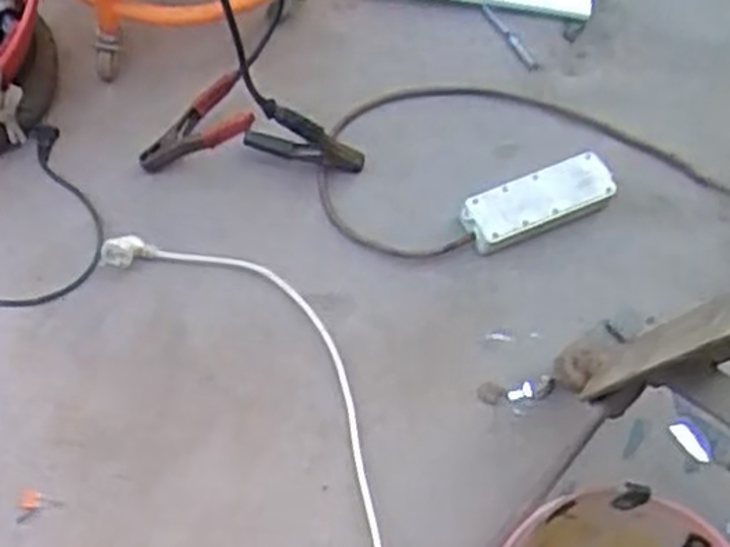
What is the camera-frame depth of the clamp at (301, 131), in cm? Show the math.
Edge pixels: (263, 109), (364, 159)
True size across the view ~ 12.5 cm
Size in the image = sqrt((364 - 263)**2 + (159 - 109)**2) = 113 px
Focal length ~ 950 px
Depth = focal length * true size / size in the image = 950 * 12.5 / 113 = 105.1 cm
